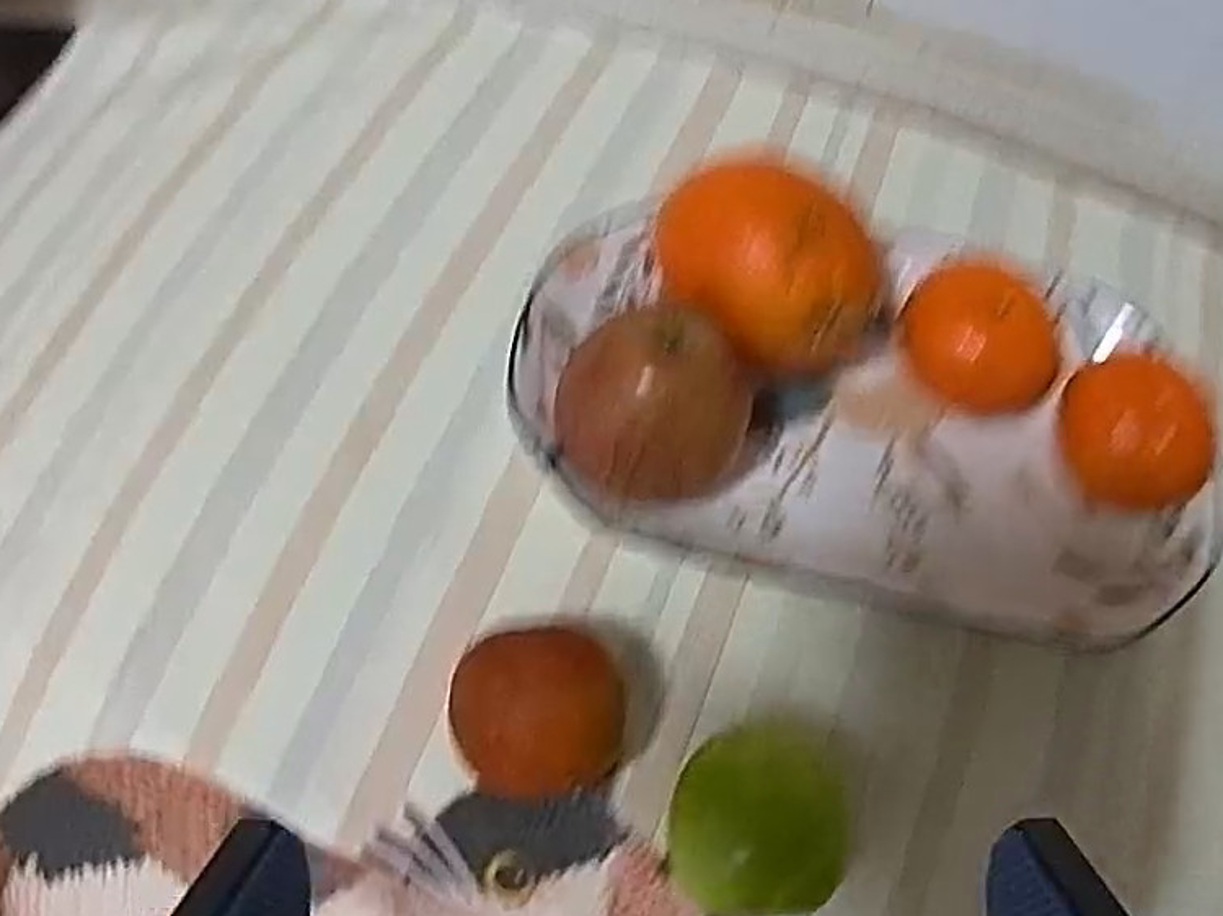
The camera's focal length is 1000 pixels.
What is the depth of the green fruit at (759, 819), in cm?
28.5
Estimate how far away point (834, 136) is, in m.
0.435
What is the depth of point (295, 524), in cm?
34.8
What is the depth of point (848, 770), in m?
0.321
